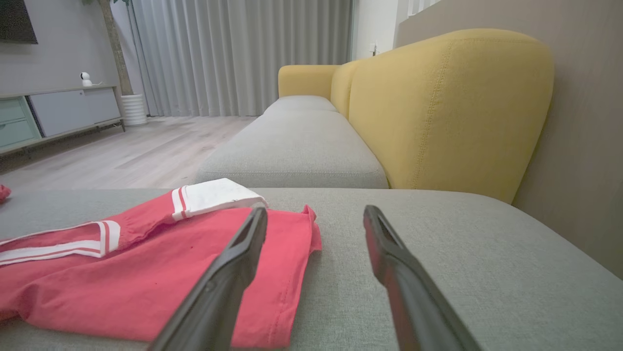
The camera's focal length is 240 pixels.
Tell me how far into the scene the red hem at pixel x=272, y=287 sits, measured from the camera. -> About 21.2 cm
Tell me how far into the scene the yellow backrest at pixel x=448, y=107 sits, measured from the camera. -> About 52.4 cm
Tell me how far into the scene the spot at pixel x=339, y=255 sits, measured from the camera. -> About 27.4 cm
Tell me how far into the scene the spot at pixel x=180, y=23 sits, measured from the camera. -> About 316.1 cm
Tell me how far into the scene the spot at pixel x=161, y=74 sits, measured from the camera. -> About 342.8 cm
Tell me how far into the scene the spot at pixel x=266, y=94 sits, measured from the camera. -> About 357.2 cm
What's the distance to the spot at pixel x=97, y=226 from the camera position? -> About 27.0 cm
